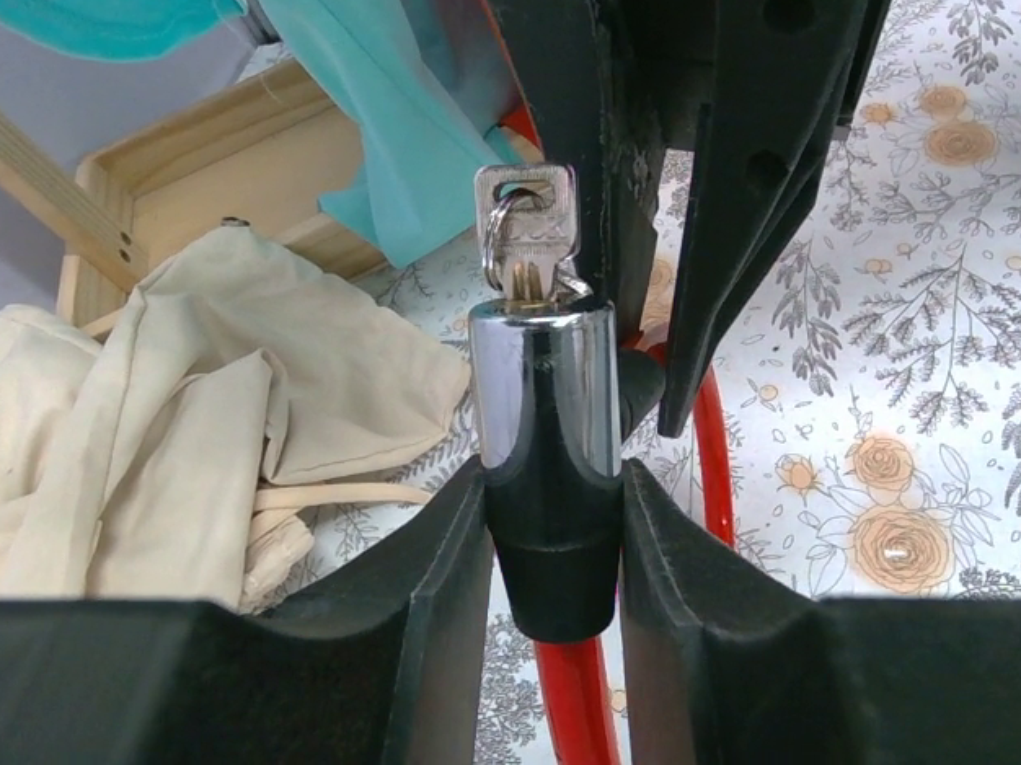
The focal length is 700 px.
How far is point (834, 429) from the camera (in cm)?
34.4
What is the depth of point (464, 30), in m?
0.386
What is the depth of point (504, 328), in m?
0.110
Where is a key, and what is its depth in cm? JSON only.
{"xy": [524, 193], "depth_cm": 11.5}
